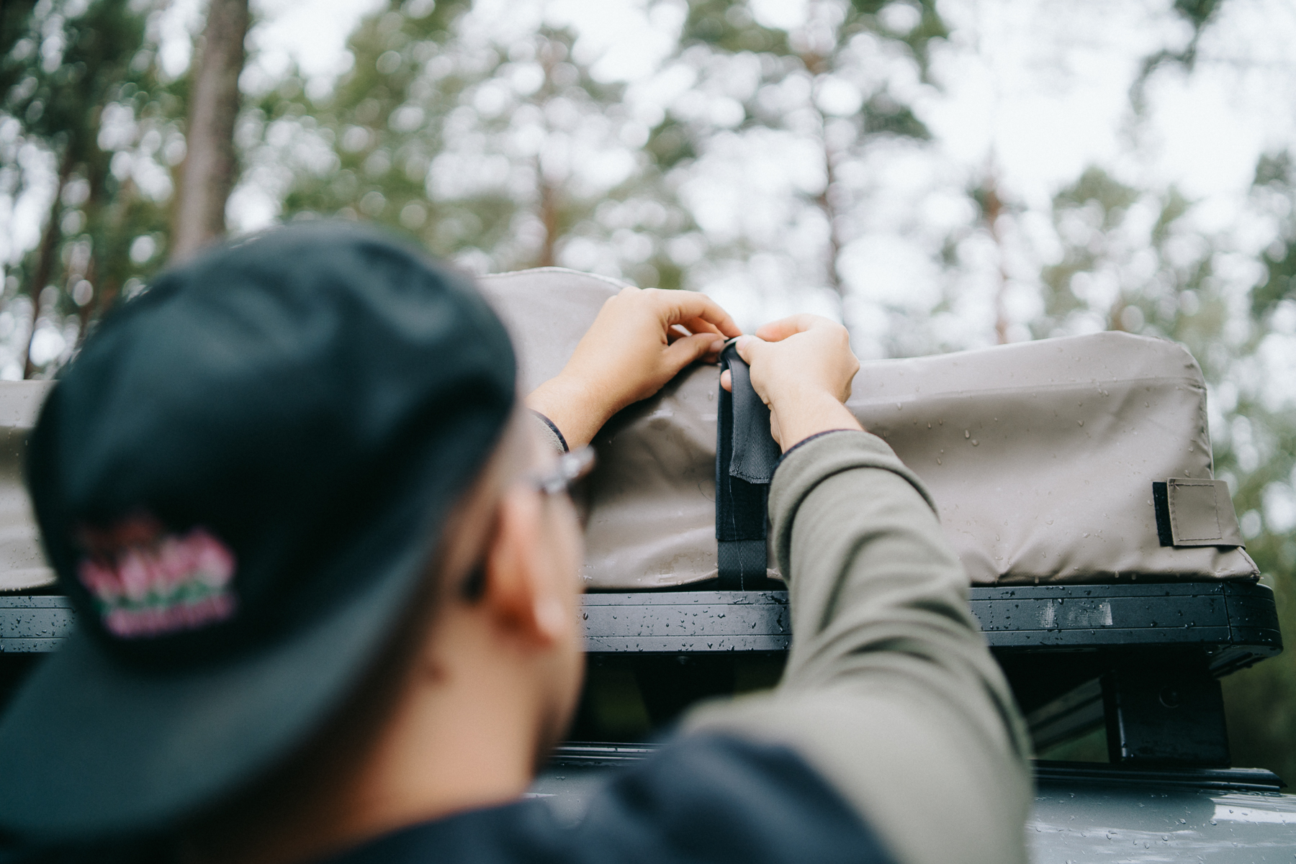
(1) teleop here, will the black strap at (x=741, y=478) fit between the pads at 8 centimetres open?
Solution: Yes
